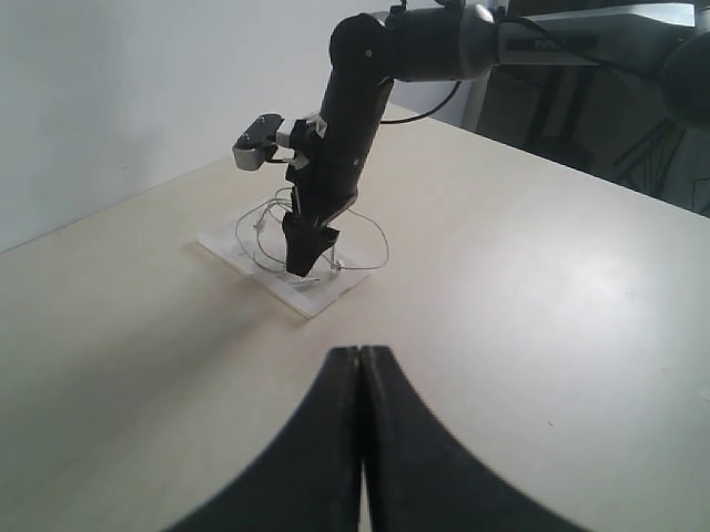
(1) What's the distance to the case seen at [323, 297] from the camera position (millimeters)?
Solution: 589 millimeters
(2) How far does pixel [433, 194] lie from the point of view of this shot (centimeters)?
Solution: 79.7 centimeters
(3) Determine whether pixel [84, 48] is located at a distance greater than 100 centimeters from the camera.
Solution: no
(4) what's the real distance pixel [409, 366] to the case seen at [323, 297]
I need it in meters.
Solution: 0.123 meters
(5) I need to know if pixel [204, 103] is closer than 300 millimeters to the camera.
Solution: no
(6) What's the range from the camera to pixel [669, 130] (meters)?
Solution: 2.258 meters
